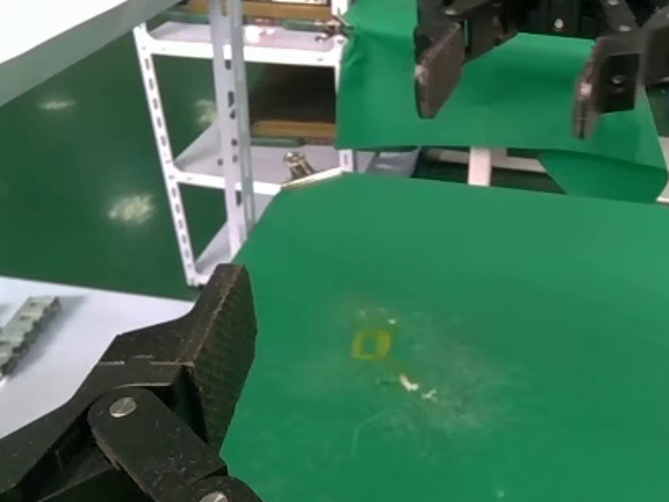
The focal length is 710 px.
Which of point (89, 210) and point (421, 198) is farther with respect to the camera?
point (89, 210)

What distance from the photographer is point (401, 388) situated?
52.9 cm

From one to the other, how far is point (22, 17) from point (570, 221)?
0.515 metres

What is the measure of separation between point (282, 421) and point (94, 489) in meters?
0.411

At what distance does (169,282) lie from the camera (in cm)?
195.0

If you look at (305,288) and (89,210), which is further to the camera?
(89,210)

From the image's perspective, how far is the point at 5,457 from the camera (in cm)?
10.5

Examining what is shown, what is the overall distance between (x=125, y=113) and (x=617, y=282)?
2.445 m

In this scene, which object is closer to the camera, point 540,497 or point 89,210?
point 540,497

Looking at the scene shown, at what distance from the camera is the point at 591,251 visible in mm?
665

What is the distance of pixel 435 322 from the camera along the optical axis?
1.924ft

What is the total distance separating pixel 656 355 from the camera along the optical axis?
54.6cm

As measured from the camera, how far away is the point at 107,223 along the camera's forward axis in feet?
7.131

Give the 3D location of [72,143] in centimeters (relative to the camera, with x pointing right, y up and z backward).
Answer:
(-89.4, 37.6, -259.3)

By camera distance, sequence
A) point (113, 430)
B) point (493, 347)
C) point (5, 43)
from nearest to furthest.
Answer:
point (113, 430), point (5, 43), point (493, 347)

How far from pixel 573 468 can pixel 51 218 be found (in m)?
2.007

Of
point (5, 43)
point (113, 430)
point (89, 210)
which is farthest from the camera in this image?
point (89, 210)

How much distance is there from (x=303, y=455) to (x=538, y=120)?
37.15 inches

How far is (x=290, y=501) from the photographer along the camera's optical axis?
455 millimetres

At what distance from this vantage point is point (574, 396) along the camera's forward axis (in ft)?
1.693

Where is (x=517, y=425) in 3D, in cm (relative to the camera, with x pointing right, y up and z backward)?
(13.1, -12.5, -49.6)

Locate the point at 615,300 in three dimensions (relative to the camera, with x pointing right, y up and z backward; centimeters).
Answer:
(25.0, -4.4, -60.6)

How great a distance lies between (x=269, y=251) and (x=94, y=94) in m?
2.492
